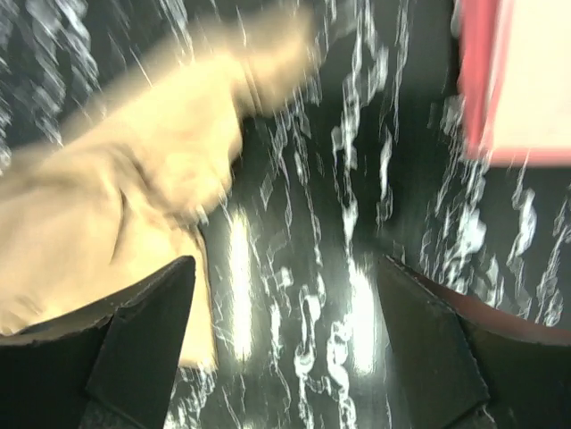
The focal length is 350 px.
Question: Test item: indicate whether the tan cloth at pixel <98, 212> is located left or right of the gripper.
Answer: left

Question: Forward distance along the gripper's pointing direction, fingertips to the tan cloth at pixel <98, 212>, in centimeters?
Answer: 19.7 centimetres

